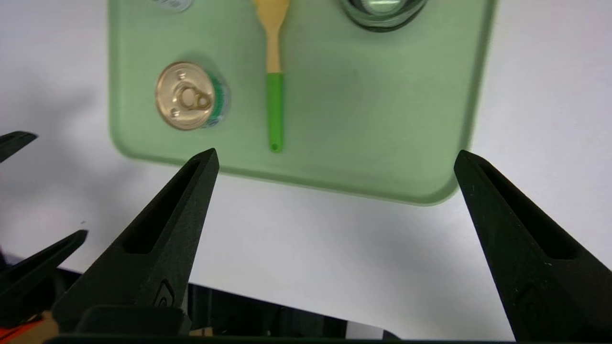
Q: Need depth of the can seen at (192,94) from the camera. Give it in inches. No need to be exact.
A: 12 in
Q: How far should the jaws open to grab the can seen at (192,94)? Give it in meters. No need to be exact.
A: 0.07 m
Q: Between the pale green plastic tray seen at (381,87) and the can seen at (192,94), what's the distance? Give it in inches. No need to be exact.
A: 7 in
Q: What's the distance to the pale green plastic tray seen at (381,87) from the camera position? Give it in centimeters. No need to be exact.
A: 29 cm
